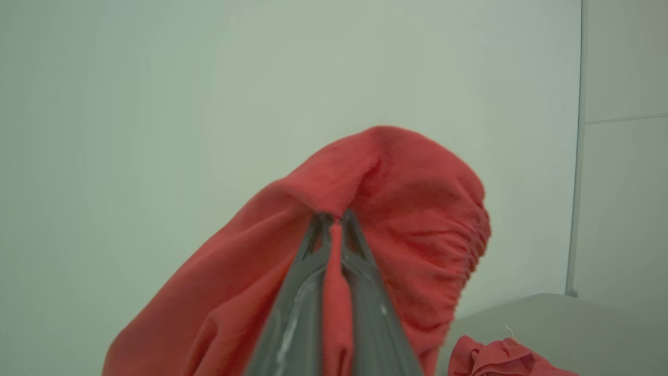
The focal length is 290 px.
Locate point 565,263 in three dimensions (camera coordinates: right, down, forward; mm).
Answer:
(854, 275, 1022)

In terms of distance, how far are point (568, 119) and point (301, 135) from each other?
0.95 metres

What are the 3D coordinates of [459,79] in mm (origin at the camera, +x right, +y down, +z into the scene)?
(339, -291, 788)

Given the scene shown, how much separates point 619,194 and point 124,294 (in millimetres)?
1311

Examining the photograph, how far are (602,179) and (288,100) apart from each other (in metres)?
1.02

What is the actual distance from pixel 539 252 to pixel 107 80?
1.23m

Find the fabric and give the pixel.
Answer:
(420, 198)

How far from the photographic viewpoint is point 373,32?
664 millimetres

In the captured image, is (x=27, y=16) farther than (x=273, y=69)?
No

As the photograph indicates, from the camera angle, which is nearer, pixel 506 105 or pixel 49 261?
pixel 49 261

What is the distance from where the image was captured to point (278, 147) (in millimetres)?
588

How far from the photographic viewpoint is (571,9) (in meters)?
0.90

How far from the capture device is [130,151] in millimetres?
455

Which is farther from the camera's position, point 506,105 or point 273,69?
point 506,105

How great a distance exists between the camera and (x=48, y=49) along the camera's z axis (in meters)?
0.39

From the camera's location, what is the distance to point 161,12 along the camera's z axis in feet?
1.50

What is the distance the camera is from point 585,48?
92.7 cm

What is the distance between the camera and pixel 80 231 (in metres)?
0.43
